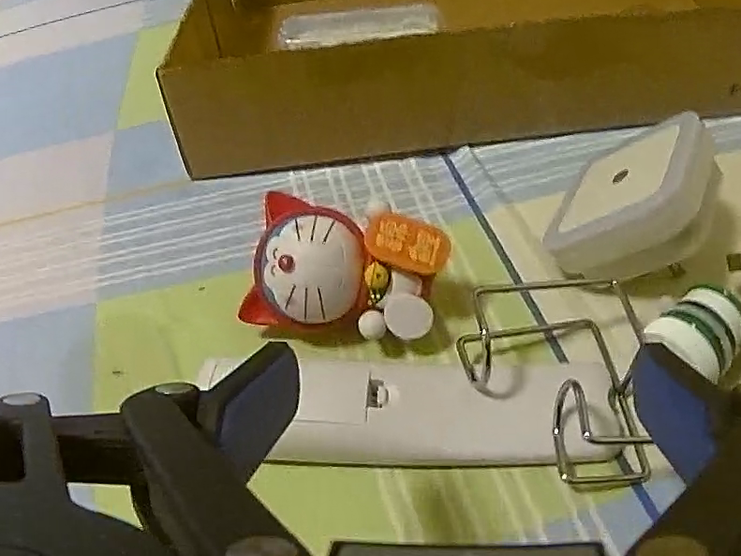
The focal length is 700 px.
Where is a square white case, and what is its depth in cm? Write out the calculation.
Position in the image: (631, 199)
Edges: (553, 261), (715, 162)
Size in pixels = √((715 - 553)² + (261 - 162)²) = 190 px
Actual size ≈ 7.1 cm
Depth = focal length × actual size / size in pixels = 700 × 7.1 / 190 = 26.2 cm
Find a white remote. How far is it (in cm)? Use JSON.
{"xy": [433, 413], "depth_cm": 21.4}
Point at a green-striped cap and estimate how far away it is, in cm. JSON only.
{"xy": [703, 325], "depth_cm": 21.3}
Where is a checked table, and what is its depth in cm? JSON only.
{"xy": [20, 190], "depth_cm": 33.4}
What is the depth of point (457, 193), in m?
0.32
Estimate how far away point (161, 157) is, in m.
0.35
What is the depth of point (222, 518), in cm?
6.5
